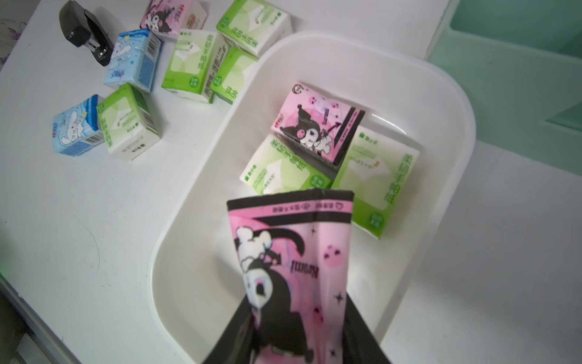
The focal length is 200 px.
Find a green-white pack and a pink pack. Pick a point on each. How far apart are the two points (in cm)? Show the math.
Green-white pack: at (379, 161), depth ≈ 16.6 cm
Pink pack: at (292, 229), depth ≈ 6.4 cm
Gap across the image ≈ 7.7 cm
Depth gap = 16.6 - 6.4 = 10.2 cm
Total distance = √(gap across the image² + depth gap²) = √(7.7² + 10.2²) = 12.8 cm
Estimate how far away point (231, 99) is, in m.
0.21
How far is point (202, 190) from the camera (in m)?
0.17
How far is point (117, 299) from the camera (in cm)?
23.2
